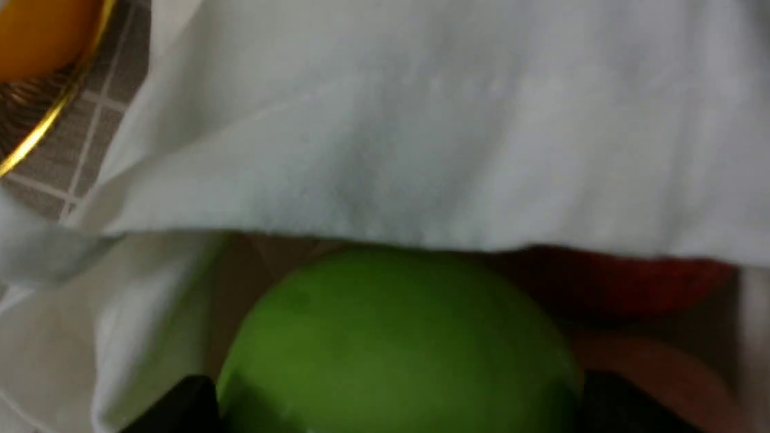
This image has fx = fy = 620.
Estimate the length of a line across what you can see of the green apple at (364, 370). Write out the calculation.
Real span ≈ 6.5 cm
Edges: (222, 370), (578, 370)
Span in the image = 578 - 222 = 356 px
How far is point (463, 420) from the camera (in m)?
0.095
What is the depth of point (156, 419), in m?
0.097
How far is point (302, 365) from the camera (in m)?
0.101
